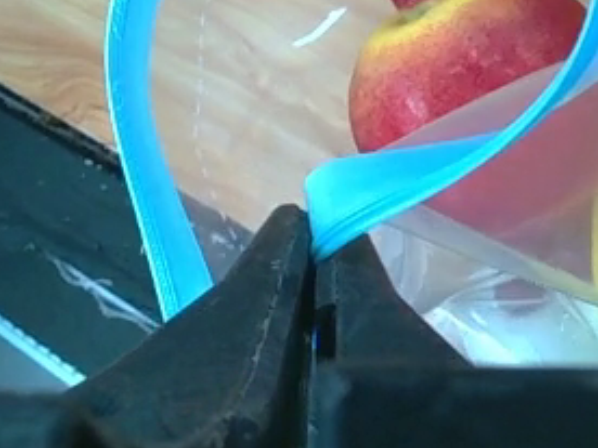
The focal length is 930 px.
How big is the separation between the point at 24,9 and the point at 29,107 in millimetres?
58

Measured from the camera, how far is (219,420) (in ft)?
0.24

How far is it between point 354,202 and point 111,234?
0.42m

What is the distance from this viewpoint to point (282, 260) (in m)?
0.12

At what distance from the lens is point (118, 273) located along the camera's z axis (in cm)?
52.9

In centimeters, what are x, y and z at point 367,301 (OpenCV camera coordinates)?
(0.8, 0.9, 10.6)

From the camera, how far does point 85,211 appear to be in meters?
0.54

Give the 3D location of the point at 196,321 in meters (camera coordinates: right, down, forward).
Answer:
(-0.011, 0.010, 0.103)

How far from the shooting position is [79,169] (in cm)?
53.6

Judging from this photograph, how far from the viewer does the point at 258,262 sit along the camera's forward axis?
0.12m

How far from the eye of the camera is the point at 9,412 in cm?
3.7

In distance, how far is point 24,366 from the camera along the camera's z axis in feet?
1.90
